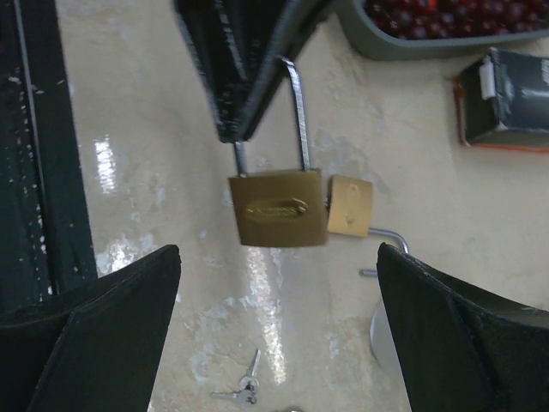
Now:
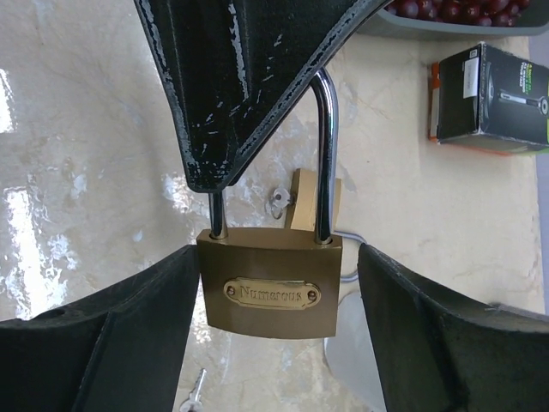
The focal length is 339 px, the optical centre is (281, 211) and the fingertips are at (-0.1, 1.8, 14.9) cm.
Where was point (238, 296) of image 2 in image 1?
[255, 215]
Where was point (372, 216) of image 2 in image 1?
[409, 216]
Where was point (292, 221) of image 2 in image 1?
[328, 219]
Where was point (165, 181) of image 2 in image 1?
[223, 191]
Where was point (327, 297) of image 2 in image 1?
[313, 210]
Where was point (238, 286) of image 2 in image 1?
[255, 207]
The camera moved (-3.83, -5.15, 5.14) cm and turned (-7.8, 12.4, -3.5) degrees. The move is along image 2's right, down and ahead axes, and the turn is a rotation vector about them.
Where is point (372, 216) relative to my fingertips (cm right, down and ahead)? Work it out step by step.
Match in image 1: (409, 216)
Lens distortion: small
Corrected for the turn = (409, 216) rotated by (7.8, -12.4, 3.5) degrees = (332, 176)
Parallax in x = 332 - 372 = -40 px
Pixels from centre = 332 - 281 = 51 px
Depth = (focal length * move right - pixels from centre * move ahead) / parallax = (339 * (-3.83) - 51 * 5.14) / (-40) = (-1298.37 - 262.14) / (-40) = -1560.51 / (-40) = 39.0 cm
Right of the camera = (x - centre x) * depth / focal length = (372 - 281) * 39.0 / 339 = 10.5 cm
Down from the camera = (y - centre y) * depth / focal length = (216 - 211) * 39.0 / 339 = 0.6 cm
Offset = (right, down, depth) - fingertips = (10.5, 0.6, 39.0) - (-0.1, 1.8, 14.9) = (10.6, -1.2, 24.1) cm
If I closed now, would that point be between the fingertips? no
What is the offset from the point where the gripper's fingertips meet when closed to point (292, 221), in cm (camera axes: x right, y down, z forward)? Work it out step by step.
Match in image 1: (328, 219)
Lens distortion: small
Corrected for the turn = (328, 219) rotated by (7.8, -12.4, 3.5) degrees = (255, 173)
Parallax in y = 173 - 221 = -48 px
Pixels from centre = 173 - 211 = -38 px
Depth = (focal length * move down - pixels from centre * move ahead) / parallax = (339 * (-5.15) - (-38) * 5.14) / (-48) = (-1745.85 - (-195.32)) / (-48) = -1550.53 / (-48) = 32.3 cm
Right of the camera = (x - centre x) * depth / focal length = (292 - 281) * 32.3 / 339 = 1.0 cm
Down from the camera = (y - centre y) * depth / focal length = (221 - 211) * 32.3 / 339 = 1.0 cm
Offset = (right, down, depth) - fingertips = (1.0, 1.0, 32.3) - (-0.1, 1.8, 14.9) = (1.1, -0.8, 17.4) cm
If I closed now, would that point be between the fingertips? no
